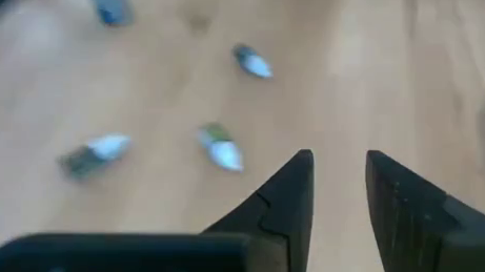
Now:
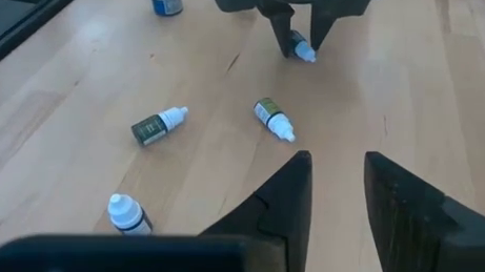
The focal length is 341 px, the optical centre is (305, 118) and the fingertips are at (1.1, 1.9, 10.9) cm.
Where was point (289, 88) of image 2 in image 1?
[241, 108]
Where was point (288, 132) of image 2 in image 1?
[233, 163]
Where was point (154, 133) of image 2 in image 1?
[88, 165]
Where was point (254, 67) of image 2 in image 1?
[205, 83]
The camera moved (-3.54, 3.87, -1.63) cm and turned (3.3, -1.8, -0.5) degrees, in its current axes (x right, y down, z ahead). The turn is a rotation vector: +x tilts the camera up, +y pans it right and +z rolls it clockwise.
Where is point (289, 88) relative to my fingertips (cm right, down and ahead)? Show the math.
Match in image 1: (241, 108)
Lens distortion: small
Without the rotation = (241, 108) rotated by (-3.3, 1.8, 0.5) degrees = (252, 127)
Shift in y = 127 - 88 = 39 px
Pixels from centre = 127 - 118 = 9 px
Depth = (focal length * move down - pixels from centre * move ahead) / shift = (341 * 3.87 - 9 * (-1.63)) / 39 = (1319.67 - (-14.67)) / 39 = 1334.34 / 39 = 34.2 cm
Right of the camera = (x - centre x) * depth / focal length = (289 - 305) * 34.2 / 341 = -1.6 cm
Down from the camera = (y - centre y) * depth / focal length = (88 - 118) * 34.2 / 341 = -3.0 cm
From the fingertips = (right, down, depth) - fingertips = (-1.6, -3.0, 34.2) - (1.1, 1.9, 10.9) = (-2.7, -4.9, 23.3) cm
Is that point where the fingertips would close? no
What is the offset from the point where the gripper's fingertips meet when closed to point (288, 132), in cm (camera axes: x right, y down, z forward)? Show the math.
Match in image 1: (233, 163)
Lens distortion: small
Without the rotation = (233, 163) rotated by (-3.3, 1.8, 0.5) degrees = (243, 182)
Shift in y = 182 - 132 = 50 px
Pixels from centre = 182 - 118 = 64 px
Depth = (focal length * move down - pixels from centre * move ahead) / shift = (341 * 3.87 - 64 * (-1.63)) / 50 = (1319.67 - (-104.32)) / 50 = 1423.99 / 50 = 28.5 cm
Right of the camera = (x - centre x) * depth / focal length = (288 - 305) * 28.5 / 341 = -1.4 cm
Down from the camera = (y - centre y) * depth / focal length = (132 - 118) * 28.5 / 341 = 1.2 cm
From the fingertips = (right, down, depth) - fingertips = (-1.4, 1.2, 28.5) - (1.1, 1.9, 10.9) = (-2.5, -0.7, 17.6) cm
Is that point where the fingertips would close? no
